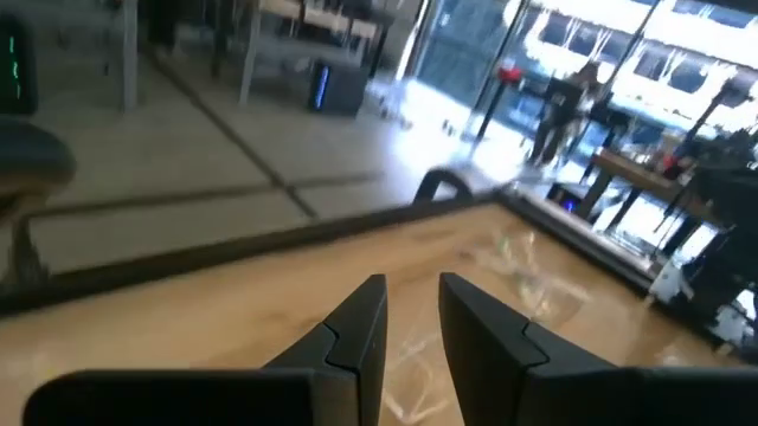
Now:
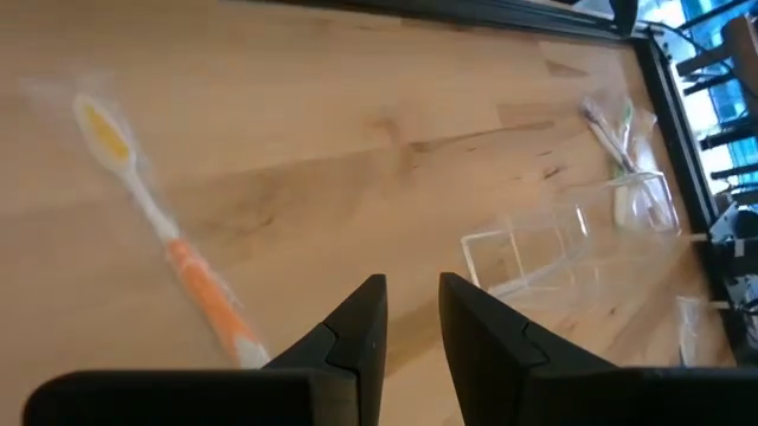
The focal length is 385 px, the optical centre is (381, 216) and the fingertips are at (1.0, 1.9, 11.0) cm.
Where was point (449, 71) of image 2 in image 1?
[324, 267]
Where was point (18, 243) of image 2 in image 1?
out of view
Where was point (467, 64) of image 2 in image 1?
[339, 259]
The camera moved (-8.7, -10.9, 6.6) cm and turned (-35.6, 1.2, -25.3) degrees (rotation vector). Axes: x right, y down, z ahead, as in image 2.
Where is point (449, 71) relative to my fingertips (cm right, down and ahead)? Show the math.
Same point in image 1: (324, 267)
Lens distortion: small
Corrected for the turn = (324, 267) rotated by (35.6, -1.2, 25.3) degrees = (347, -19)
Parallax in x = 347 - 449 = -102 px
Pixels from centre = 347 - 381 = -34 px
Depth = (focal length · move right - pixels from centre · move ahead) / parallax = (385 · (-8.7) - (-34) · 6.6) / (-102) = (-3349.5 - (-224.4)) / (-102) = -3125.1 / (-102) = 30.6 cm
Right of the camera ≈ 5.5 cm
Down from the camera ≈ -11.7 cm
Offset = (right, down, depth) - fingertips = (5.5, -11.7, 30.6) - (1.0, 1.9, 11.0) = (4.5, -13.6, 19.6) cm
Would closing now pinch that exact spot? no
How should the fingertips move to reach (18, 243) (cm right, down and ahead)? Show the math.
Same point in image 1: out of view, so can't triangulate
Estimated depth ≈ 13.8 cm
Right of the camera ≈ -13.2 cm
Down from the camera ≈ 1.0 cm
Offset = (right, down, depth) - fingertips = (-13.2, 1.0, 13.8) - (1.0, 1.9, 11.0) = (-14.2, -0.9, 2.8) cm
Would closing now pinch that exact spot? no
